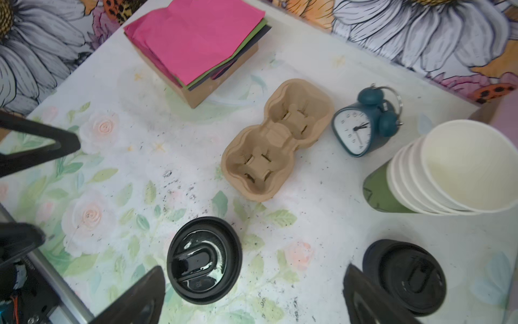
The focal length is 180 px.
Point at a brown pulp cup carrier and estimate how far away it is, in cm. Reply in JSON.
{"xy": [258, 159], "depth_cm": 33.0}
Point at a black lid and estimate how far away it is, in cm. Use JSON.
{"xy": [400, 266], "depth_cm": 24.8}
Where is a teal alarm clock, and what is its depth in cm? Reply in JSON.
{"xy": [365, 123], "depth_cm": 28.7}
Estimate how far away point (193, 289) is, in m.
0.192
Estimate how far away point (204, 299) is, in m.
0.193
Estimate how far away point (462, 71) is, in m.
0.355
